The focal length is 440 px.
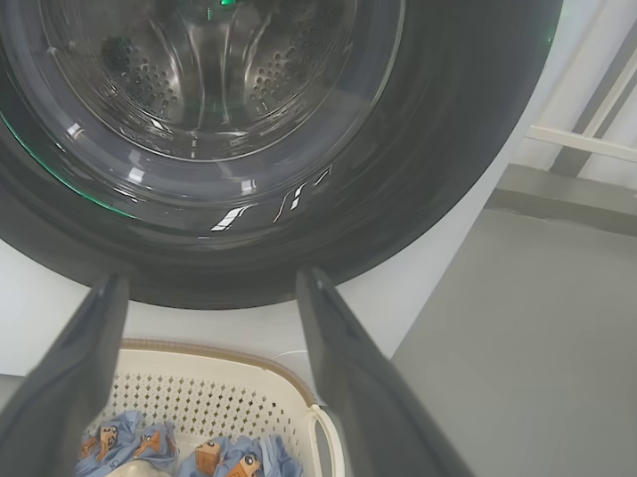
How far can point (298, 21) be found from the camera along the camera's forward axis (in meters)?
0.343

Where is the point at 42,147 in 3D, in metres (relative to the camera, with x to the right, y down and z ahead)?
(-0.222, -0.073, 0.314)

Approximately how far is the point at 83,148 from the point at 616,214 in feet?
4.612

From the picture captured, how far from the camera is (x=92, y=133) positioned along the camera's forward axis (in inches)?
13.61

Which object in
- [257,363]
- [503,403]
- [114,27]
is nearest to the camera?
[114,27]

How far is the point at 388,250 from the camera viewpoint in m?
0.388

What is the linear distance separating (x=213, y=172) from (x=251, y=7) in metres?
0.144

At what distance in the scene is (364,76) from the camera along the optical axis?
34.8cm

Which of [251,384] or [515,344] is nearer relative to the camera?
[251,384]

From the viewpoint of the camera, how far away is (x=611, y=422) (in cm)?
77.5

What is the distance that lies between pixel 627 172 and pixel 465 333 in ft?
3.090

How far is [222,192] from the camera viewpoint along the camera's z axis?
39.2 centimetres

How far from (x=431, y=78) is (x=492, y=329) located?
2.161ft

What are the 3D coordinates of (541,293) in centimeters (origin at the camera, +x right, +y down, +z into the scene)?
(45.0, 11.0, 102.1)

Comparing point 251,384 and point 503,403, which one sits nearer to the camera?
point 251,384

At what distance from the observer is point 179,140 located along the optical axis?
1.259 feet

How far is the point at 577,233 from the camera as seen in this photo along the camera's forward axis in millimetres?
1310
